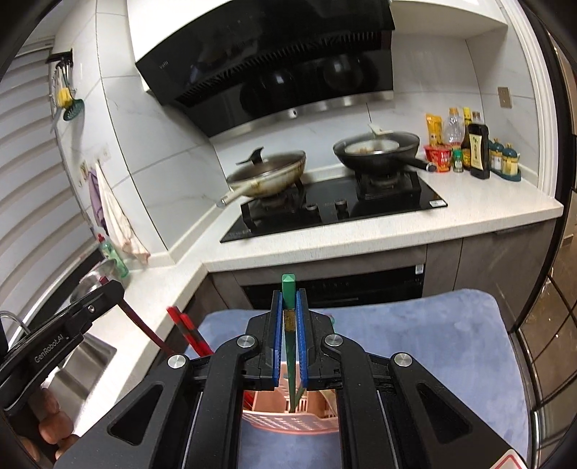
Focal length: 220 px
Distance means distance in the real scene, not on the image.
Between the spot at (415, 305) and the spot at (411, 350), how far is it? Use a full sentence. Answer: The distance of the spot at (411, 350) from the spot at (415, 305) is about 101 millimeters.
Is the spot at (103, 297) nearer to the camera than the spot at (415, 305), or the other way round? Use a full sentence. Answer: Looking at the spot at (415, 305) and the spot at (103, 297), the camera sits closer to the spot at (103, 297).
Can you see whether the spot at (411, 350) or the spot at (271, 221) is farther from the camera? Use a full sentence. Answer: Between the spot at (411, 350) and the spot at (271, 221), the object deeper in the scene is the spot at (271, 221).
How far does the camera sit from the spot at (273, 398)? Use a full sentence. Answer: The spot at (273, 398) is at a depth of 252 millimeters.
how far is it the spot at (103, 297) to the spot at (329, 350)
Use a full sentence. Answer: In the real scene, the spot at (103, 297) and the spot at (329, 350) are separated by 157 millimeters, point to point.
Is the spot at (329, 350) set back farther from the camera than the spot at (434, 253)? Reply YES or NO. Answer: NO
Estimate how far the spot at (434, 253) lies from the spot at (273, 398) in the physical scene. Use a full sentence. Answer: The distance separating the spot at (273, 398) and the spot at (434, 253) is roughly 542 millimeters.
